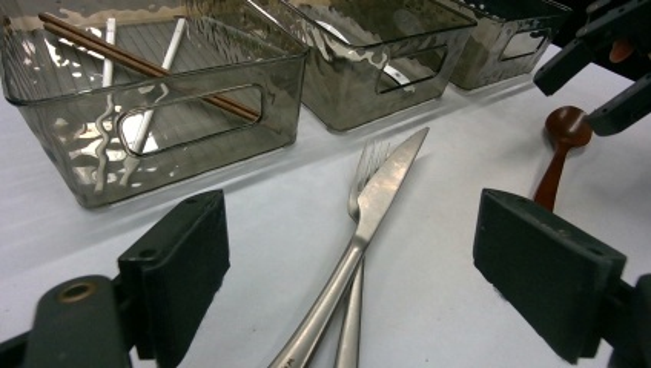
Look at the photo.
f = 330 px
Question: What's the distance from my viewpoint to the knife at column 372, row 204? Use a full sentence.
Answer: The knife at column 372, row 204 has a depth from the camera of 212 mm.

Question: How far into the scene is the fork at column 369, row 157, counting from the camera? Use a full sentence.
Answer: The distance between the camera and the fork at column 369, row 157 comes out to 269 mm.

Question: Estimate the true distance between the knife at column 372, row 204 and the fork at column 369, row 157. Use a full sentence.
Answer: The straight-line distance between the knife at column 372, row 204 and the fork at column 369, row 157 is 67 mm.

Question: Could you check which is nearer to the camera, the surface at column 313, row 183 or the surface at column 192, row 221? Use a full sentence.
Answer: Comparing how far the surface at column 313, row 183 and the surface at column 192, row 221 are from the camera, the nearer is the surface at column 192, row 221.

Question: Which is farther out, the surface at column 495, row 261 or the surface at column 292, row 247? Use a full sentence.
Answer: For the surface at column 495, row 261 versus the surface at column 292, row 247, the deeper object is the surface at column 292, row 247.

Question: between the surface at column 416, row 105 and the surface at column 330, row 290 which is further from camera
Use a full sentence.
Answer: Of the surface at column 416, row 105 and the surface at column 330, row 290, the camera is farther from the surface at column 416, row 105.

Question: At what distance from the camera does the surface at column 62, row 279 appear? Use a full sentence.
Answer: Seen from the camera, the surface at column 62, row 279 lies at a depth of 167 mm.

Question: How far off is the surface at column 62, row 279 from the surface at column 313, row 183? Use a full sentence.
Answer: The real-world distance between the surface at column 313, row 183 and the surface at column 62, row 279 is approximately 153 mm.

